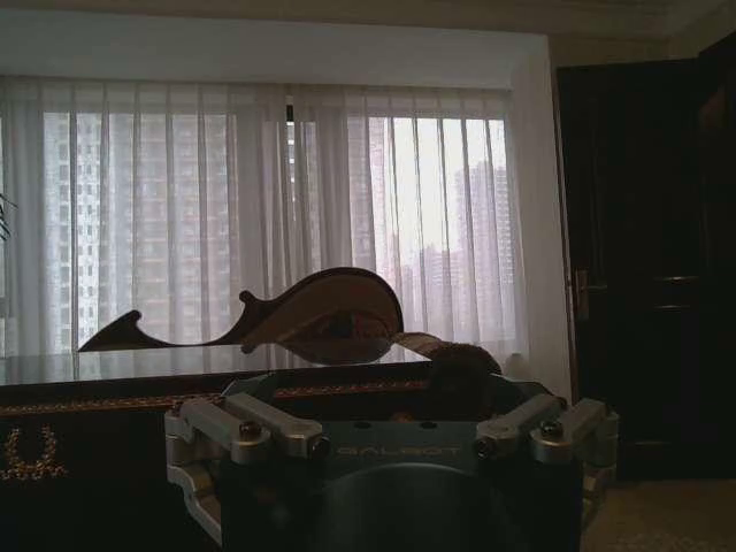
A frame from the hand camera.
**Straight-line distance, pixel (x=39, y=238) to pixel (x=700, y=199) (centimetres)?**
364

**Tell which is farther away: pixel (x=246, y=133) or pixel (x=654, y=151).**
pixel (x=246, y=133)

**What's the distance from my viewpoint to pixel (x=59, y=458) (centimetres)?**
63

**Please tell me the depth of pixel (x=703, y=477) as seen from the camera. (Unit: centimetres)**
206

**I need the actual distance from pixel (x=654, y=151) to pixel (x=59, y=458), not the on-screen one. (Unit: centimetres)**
253

